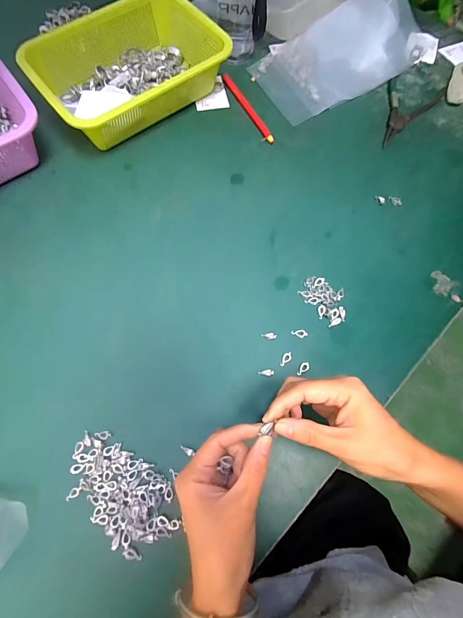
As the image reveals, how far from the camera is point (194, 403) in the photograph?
0.362m

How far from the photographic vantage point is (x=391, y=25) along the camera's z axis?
543 mm

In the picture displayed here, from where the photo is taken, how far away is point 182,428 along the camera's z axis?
0.350m

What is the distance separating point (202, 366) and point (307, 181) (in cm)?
30.8

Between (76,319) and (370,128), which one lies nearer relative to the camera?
(76,319)

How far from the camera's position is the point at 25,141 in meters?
0.398

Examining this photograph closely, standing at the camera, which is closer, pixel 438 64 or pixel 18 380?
pixel 18 380

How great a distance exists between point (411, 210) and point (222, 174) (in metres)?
0.274

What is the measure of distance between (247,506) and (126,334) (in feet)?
0.754

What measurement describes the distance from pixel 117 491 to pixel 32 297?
0.239m

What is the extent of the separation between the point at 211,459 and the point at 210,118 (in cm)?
48.3

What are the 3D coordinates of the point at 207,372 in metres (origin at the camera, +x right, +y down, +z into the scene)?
(-0.029, 0.074, 0.376)

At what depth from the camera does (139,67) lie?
0.490m

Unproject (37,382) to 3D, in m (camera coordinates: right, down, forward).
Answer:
(-0.224, 0.085, 0.357)

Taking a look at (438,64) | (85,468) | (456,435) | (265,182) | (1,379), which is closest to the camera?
(85,468)

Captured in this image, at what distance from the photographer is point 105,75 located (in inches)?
18.82

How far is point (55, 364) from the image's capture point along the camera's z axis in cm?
36.3

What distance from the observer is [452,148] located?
19.97 inches

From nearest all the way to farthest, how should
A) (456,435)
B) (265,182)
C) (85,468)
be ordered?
(85,468) < (265,182) < (456,435)

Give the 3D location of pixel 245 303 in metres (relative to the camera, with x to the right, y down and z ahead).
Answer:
(0.016, -0.007, 0.399)

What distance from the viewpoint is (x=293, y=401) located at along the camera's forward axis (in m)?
0.260

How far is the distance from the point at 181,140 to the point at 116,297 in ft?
0.865

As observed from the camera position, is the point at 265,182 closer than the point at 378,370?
No
